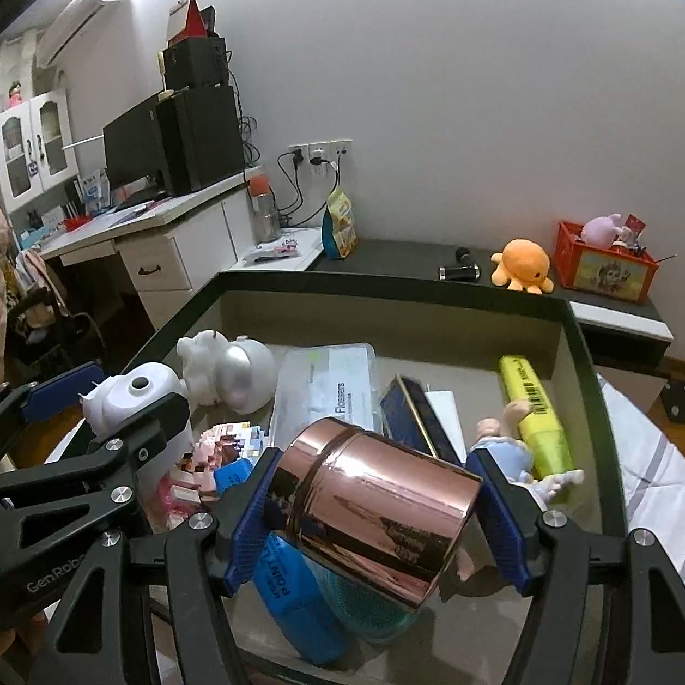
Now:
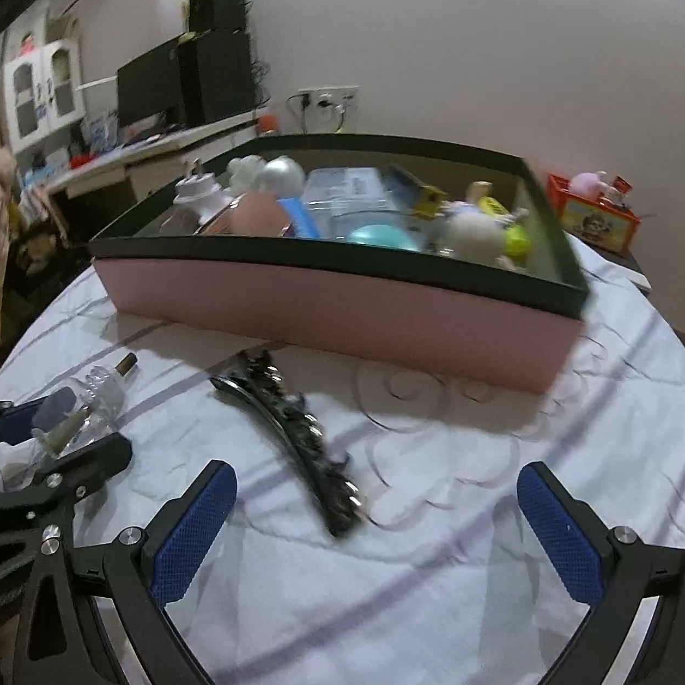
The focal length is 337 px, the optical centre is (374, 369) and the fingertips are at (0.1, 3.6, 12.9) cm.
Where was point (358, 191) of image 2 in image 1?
[344, 409]
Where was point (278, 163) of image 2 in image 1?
[241, 350]
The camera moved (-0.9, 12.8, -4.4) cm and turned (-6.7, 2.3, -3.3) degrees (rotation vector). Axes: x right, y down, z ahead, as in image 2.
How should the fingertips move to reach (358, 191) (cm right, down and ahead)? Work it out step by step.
Match in image 1: (344, 409)
Lens distortion: too large to triangulate
Depth ~ 20.7 cm
Right of the camera ~ -1.1 cm
Down from the camera ~ -12.2 cm
From the fingertips = (right, down, depth) - fingertips = (-1.1, -12.2, 20.7) - (0.1, 3.6, 12.9) = (-1.2, -15.8, 7.8) cm
Between the fingers? no
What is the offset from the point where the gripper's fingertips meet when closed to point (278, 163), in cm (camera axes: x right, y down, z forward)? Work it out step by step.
Match in image 1: (241, 350)
Lens distortion: too large to triangulate
Depth ~ 22.6 cm
Right of the camera ~ -7.7 cm
Down from the camera ~ -16.6 cm
From the fingertips = (right, down, depth) - fingertips = (-7.7, -16.6, 22.6) - (0.1, 3.6, 12.9) = (-7.8, -20.2, 9.7) cm
Between the fingers? no
